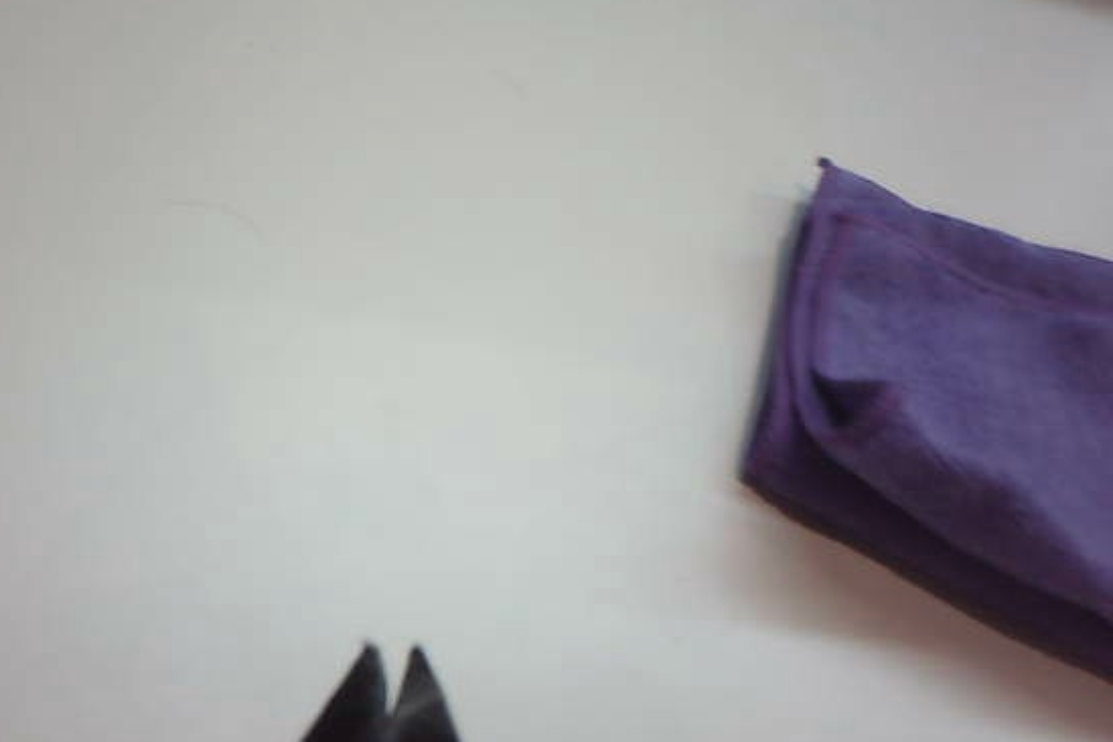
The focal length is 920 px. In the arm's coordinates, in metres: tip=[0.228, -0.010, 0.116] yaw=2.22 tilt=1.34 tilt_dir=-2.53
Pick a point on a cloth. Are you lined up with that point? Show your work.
Cloth: pixel (951, 404)
Spot straight below the gripper: below the picture
Gap right in the picture ≈ 0.161 m
Gap up in the picture ≈ 0.140 m
Picture right, in the arm's axes = (cos(yaw), sin(yaw)) = (cos(2.22), sin(2.22)) = (-0.605, 0.797)
Picture up, in the arm's axes = (-sin(yaw), cos(yaw)) = (-0.797, -0.605)
Move = gap right × picture right + gap up × picture up = 0.161 × (-0.605, 0.797) + 0.140 × (-0.797, -0.605) = (-0.209, 0.044) m
Goal = tip + move = (0.228, -0.010) + (-0.209, 0.044) = (0.019, 0.034) m
Length of the move = √((-0.209)² + 0.044²) = 0.214 m
Lined up (within 0.02 m)? 0.214 ≥ 0.02, so no
